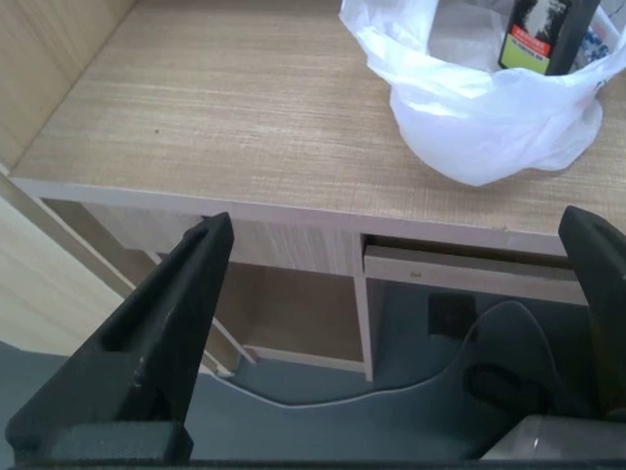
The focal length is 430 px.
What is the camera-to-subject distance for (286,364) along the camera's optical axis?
905 millimetres

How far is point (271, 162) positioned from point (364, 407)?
64.7cm

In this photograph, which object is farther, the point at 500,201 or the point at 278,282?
the point at 278,282

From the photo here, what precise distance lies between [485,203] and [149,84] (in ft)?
1.07

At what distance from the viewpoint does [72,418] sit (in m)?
0.07

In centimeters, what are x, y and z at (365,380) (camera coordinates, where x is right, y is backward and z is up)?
(10.9, -86.6, -30.0)

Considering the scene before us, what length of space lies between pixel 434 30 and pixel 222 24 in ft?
0.73

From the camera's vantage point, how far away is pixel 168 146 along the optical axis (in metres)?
0.37

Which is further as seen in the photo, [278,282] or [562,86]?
[278,282]

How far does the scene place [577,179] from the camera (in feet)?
1.01

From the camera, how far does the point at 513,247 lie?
0.997 feet

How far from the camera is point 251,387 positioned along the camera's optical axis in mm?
891

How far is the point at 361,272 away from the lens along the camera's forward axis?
422 millimetres

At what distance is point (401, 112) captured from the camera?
11.20 inches

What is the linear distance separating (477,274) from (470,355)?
558mm

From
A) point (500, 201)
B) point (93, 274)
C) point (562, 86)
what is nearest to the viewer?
point (562, 86)

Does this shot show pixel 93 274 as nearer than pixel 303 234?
No

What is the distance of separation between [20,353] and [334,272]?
95.0 centimetres

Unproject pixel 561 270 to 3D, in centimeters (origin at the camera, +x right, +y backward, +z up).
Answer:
(22.1, -35.9, -3.2)

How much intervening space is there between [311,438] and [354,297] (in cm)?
28.5

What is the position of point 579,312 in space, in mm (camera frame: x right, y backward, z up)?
(589, -883, -172)

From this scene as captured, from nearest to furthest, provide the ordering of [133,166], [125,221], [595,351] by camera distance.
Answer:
[133,166] → [125,221] → [595,351]

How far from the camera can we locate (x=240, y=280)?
31.03 inches
